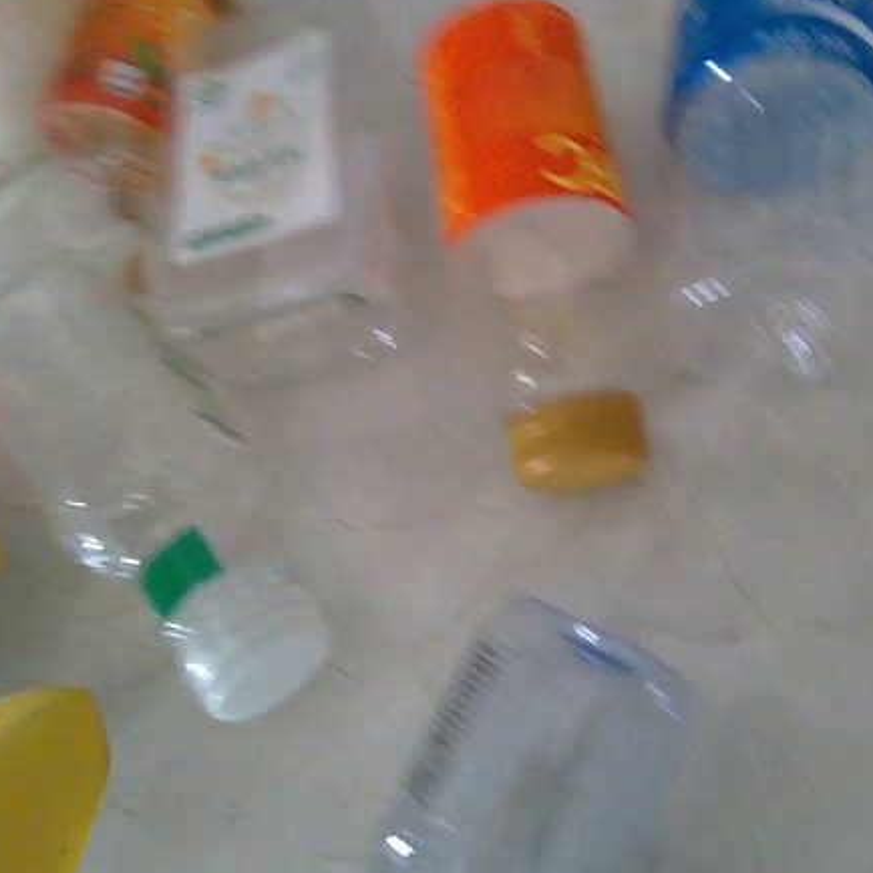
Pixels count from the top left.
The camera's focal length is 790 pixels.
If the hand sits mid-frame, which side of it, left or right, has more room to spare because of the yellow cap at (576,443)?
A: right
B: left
B
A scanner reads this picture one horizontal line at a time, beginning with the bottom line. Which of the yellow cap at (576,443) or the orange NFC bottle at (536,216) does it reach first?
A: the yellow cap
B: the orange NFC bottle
A
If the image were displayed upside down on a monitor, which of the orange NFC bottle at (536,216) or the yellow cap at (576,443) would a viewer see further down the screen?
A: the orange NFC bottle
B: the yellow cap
A
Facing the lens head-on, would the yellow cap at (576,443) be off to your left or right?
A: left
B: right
A
